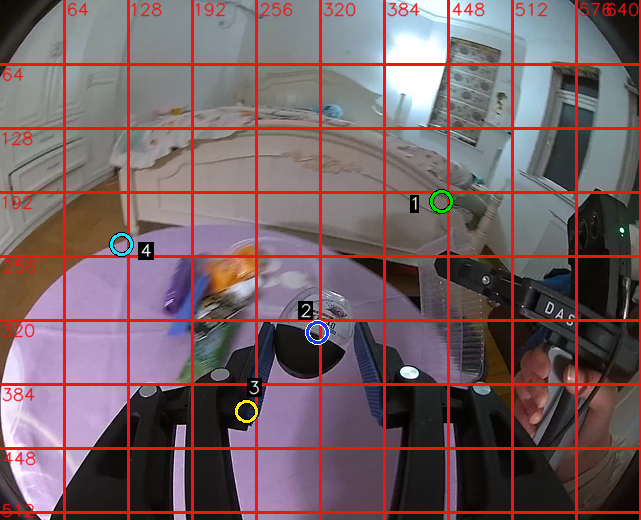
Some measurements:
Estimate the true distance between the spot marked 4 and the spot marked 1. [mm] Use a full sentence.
The 3D distance between the spot marked 4 and the spot marked 1 comes to 1213 mm.
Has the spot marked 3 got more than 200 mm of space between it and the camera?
No.
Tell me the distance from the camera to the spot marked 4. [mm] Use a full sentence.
Along the camera's viewing axis, the spot marked 4 is 294 mm out.
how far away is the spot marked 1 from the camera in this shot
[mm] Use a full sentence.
From the look of it, the spot marked 1 is 1049 mm from the camera.
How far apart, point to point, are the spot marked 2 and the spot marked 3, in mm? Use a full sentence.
A straight line from the spot marked 2 to the spot marked 3 would be 56 mm long.
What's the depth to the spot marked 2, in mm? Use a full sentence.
The spot marked 2 has a depth from the camera of 117 mm.
